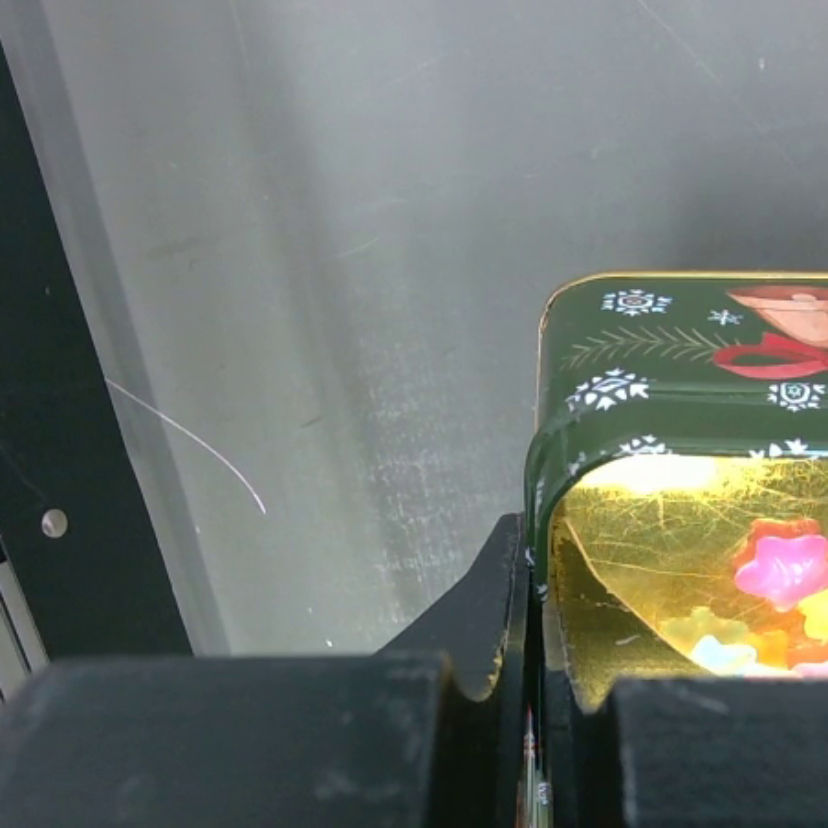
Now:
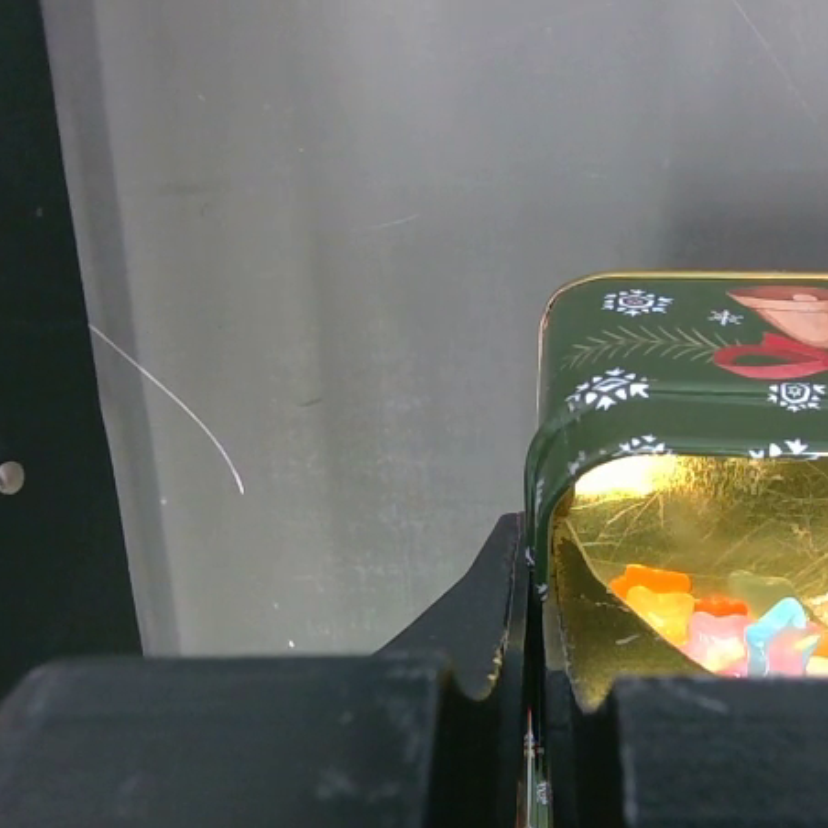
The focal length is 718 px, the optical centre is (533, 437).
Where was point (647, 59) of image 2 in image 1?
[563, 60]
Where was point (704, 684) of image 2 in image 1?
on the gripper
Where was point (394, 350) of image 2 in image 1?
[378, 363]
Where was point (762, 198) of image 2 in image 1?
[692, 171]
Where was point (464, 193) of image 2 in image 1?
[417, 211]
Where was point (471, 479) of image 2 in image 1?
[466, 471]
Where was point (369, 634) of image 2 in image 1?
[391, 631]
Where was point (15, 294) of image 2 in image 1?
[36, 364]
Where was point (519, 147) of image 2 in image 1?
[459, 161]
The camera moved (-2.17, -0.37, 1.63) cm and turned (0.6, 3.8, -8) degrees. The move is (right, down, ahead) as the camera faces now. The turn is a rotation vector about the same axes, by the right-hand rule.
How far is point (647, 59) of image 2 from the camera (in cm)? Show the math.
Same point in image 1: (563, 60)
Lens distortion: small
With the camera's turn undone = (563, 60) rotated by (-0.6, -3.8, 8) degrees = (567, 75)
Shift in x = 567 - 647 = -80 px
Pixels from centre = 567 - 533 = 34 px
Depth = (focal length * move right - pixels from centre * move ahead) / shift = (718 * (-2.17) - 34 * 1.63) / (-80) = (-1558.06 - 55.42) / (-80) = -1613.48 / (-80) = 20.2 cm
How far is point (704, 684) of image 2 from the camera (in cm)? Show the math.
Same point in image 1: it moves with the camera, so can't triangulate
Depth ≈ 3.3 cm
